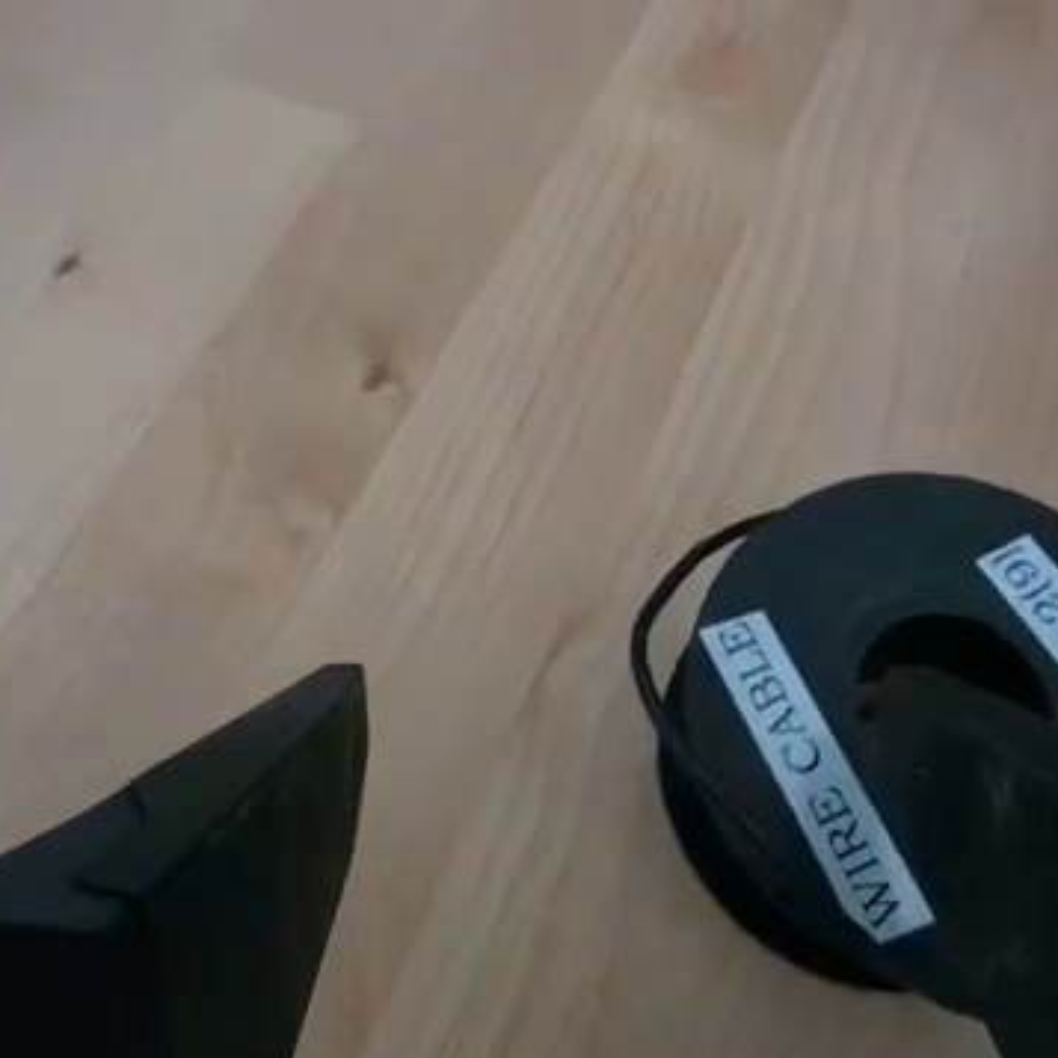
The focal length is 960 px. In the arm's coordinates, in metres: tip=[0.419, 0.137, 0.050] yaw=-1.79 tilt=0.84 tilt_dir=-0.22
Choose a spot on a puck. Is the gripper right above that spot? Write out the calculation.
Puck: at (854, 564)
Where the gripper would land: (604, 806)
Gap right in the image ≈ 0.035 m
Gap up in the image ≈ 0.027 m
Image right, in the arm's axes = (cos(yaw), sin(yaw)) = (cos(-1.79), sin(-1.79)) = (-0.217, -0.976)
Image up, in the arm's axes = (-sin(yaw), cos(yaw)) = (0.976, -0.217)
Move = gap right × image right + gap up × image up = 0.035 × (-0.217, -0.976) + 0.027 × (0.976, -0.217) = (0.019, -0.040) m
Target = tip + move = (0.419, 0.137) + (0.019, -0.040) = (0.438, 0.097) m
Length of the move = √(0.019² + (-0.040)²) = 0.044 m
Lined up (within 0.02 m)? 0.044 ≥ 0.02, so no
